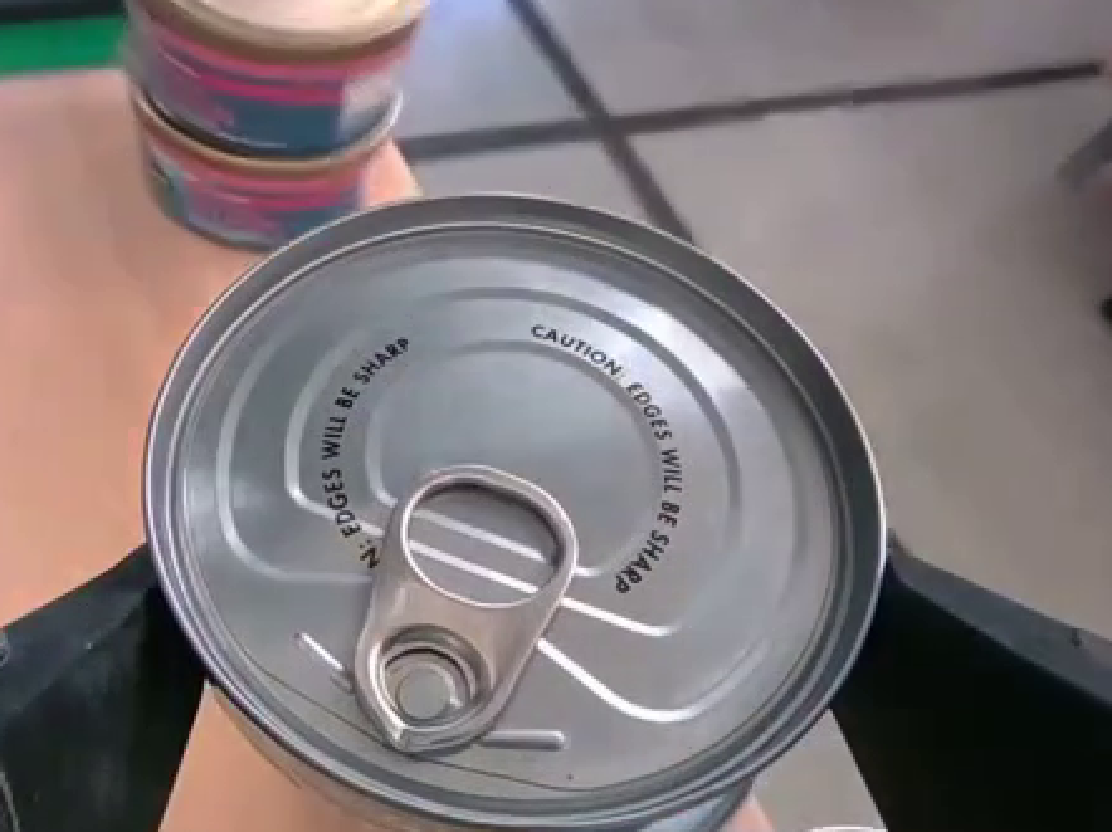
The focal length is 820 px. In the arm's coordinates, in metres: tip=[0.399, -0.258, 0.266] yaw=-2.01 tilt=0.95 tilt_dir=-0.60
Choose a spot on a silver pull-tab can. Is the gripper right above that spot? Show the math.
Silver pull-tab can: at (514, 488)
Going straight down, the gripper lands at: (527, 578)
Gap right in the picture ~ -0.008 m
Gap up in the picture ~ 0.001 m
Picture right, in the arm's axes = (cos(yaw), sin(yaw)) = (cos(-2.01), sin(-2.01)) = (-0.425, -0.905)
Picture up, in the arm's axes = (-sin(yaw), cos(yaw)) = (0.905, -0.425)
Move = gap right * picture right + gap up * picture up = -0.008 * (-0.425, -0.905) + 0.001 * (0.905, -0.425) = (0.004, 0.007) m
Target = tip + move = (0.399, -0.258) + (0.004, 0.007) = (0.403, -0.251) m
Length of the move = sqrt(0.004**2 + 0.007**2) = 0.008 m
Lined up (within 0.02 m)? 0.008 < 0.02, so yes
